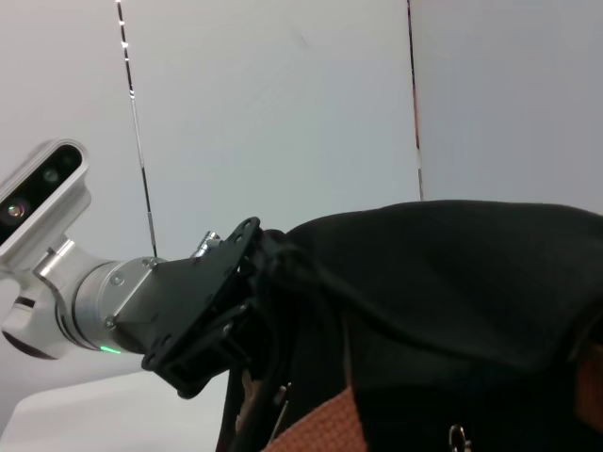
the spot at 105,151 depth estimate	74.3 cm
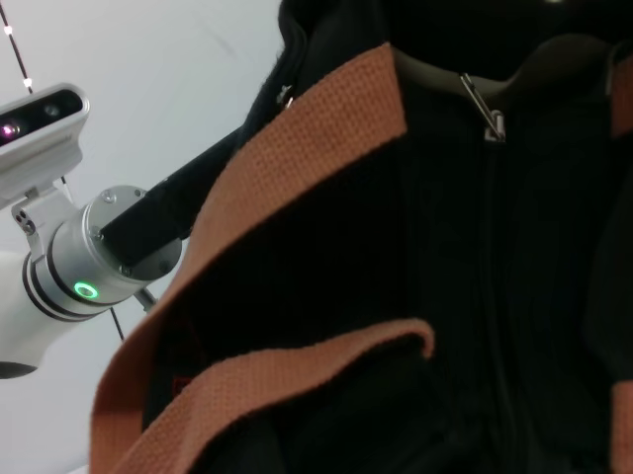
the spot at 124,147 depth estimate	72.3 cm
